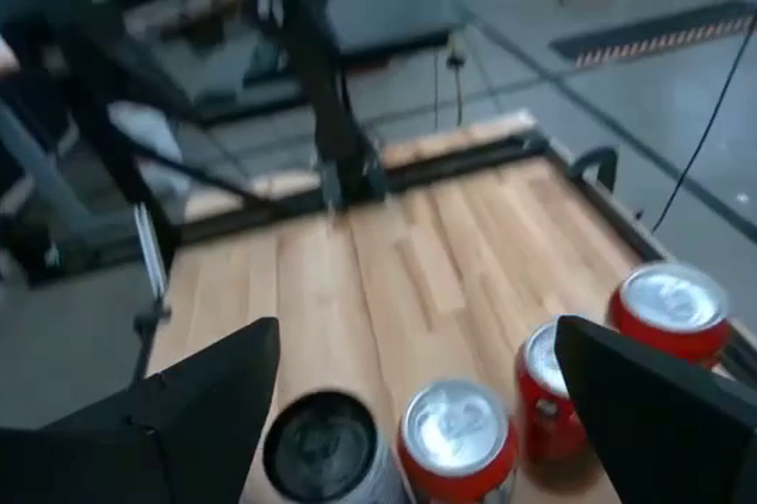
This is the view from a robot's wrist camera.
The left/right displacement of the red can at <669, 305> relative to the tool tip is 0.160 m to the right.
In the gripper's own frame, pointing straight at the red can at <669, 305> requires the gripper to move down.
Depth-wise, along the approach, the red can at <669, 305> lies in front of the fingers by 0.143 m.
